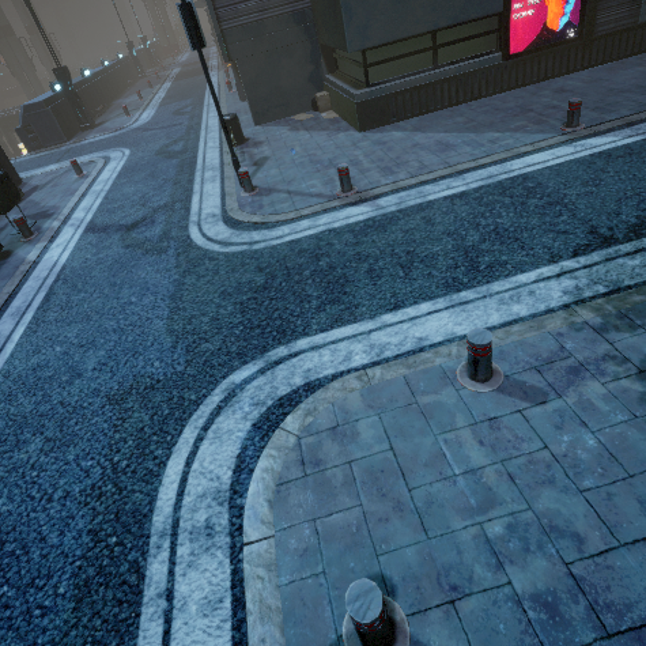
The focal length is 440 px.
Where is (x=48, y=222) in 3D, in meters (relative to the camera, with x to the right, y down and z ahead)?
(-7.48, -2.77, 11.44)

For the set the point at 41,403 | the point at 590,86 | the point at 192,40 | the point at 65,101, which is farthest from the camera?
the point at 65,101

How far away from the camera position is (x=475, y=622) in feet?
10.2

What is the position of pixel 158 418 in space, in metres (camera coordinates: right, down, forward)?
(-1.92, 1.08, 5.14)

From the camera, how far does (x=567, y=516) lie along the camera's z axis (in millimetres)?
3469

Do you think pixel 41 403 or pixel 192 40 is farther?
pixel 192 40

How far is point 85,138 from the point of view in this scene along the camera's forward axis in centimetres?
2016

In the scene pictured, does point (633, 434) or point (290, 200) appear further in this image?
point (290, 200)

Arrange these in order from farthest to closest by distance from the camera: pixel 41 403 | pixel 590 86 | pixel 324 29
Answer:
1. pixel 324 29
2. pixel 590 86
3. pixel 41 403

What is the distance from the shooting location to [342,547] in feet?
11.9

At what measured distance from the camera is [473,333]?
4.30 m

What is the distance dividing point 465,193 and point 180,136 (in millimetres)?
12629

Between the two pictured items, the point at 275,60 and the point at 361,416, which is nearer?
the point at 361,416

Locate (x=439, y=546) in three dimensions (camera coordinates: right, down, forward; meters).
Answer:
(0.88, 1.67, 3.49)

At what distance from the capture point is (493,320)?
17.4 feet

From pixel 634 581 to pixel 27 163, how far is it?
22.9 m

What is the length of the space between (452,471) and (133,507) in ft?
9.85

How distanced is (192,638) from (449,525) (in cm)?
209

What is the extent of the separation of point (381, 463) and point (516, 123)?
9.20m

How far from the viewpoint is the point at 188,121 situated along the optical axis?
1808cm

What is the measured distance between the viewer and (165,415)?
5150mm

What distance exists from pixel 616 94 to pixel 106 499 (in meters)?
12.8

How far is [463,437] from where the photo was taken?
13.6 ft
